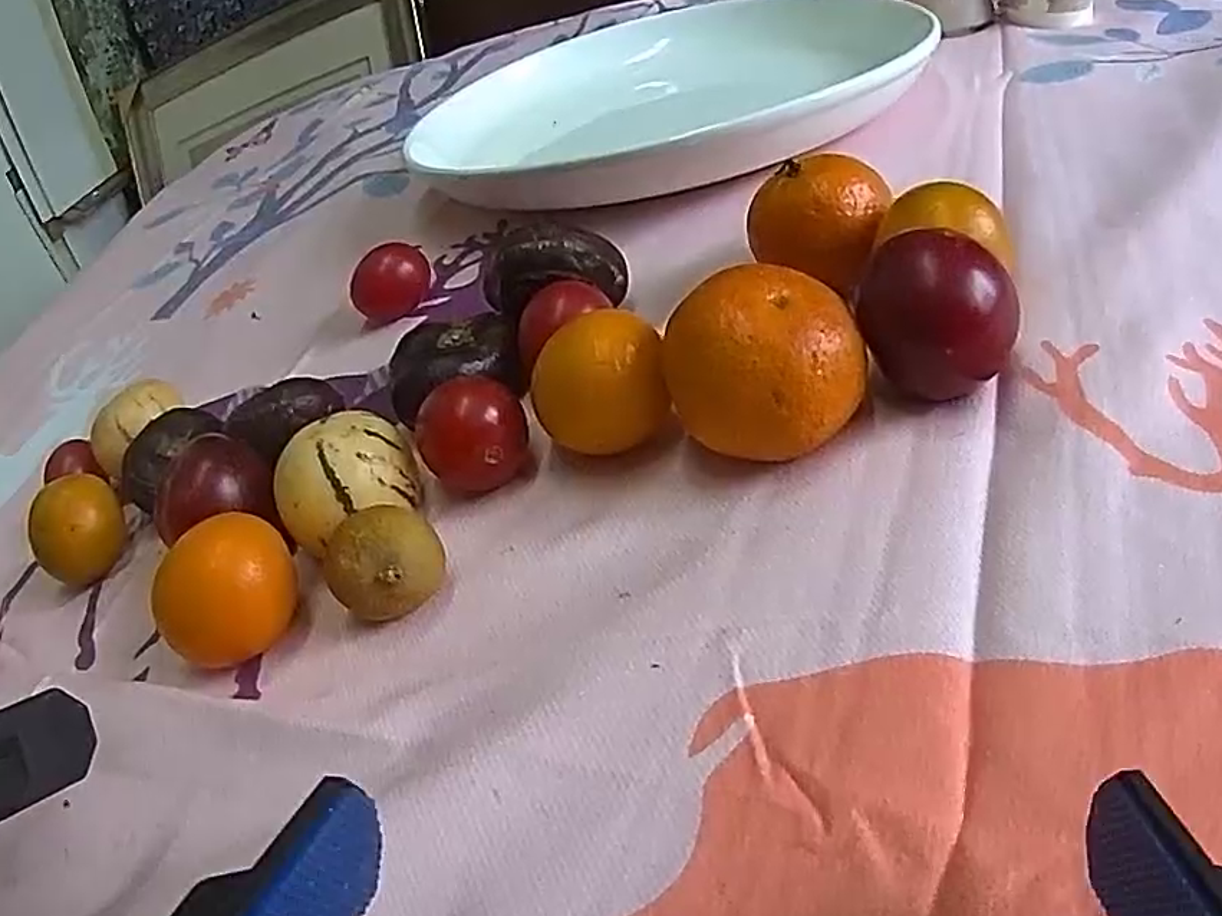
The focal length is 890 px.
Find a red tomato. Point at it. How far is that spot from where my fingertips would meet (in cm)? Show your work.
Where the fingertips would meet: at (745, 779), depth ≈ 12.9 cm
Red tomato: at (471, 428), depth ≈ 21.2 cm
Ahead = object depth - fingertip depth = 21.2 - 12.9 = 8.3 cm
Right of the fingertips ≈ -6.7 cm
Down from the fingertips ≈ -6.3 cm
Straight-line distance = √(ahead² + right² + down²) = √(8.3² + (-6.7)² + (-6.3)²) = 12.4 cm
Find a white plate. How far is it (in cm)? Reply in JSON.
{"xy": [662, 104], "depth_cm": 41.4}
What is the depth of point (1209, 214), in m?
0.245
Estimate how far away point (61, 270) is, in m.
1.174
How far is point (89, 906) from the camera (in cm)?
15.1
